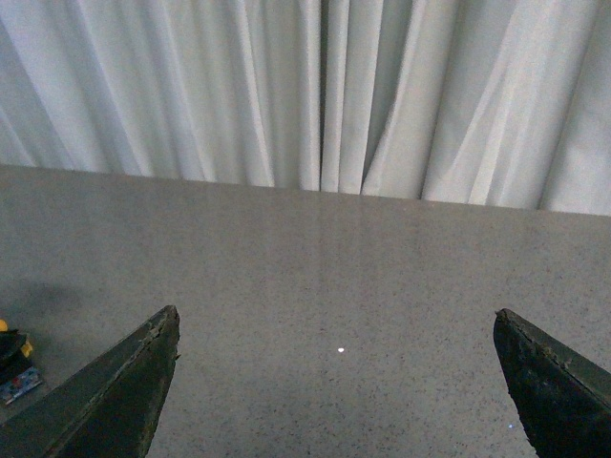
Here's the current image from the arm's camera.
> For point [451, 34] and point [166, 86], whose distance to the camera is larger?
point [166, 86]
> For point [51, 40] and point [452, 155], whose distance to the camera is larger?
point [51, 40]
> For point [191, 29] and point [595, 379], whose distance to the camera is larger?
point [191, 29]
> what depth is point [357, 390] at
(in centimeters) Leave out the unit.
34
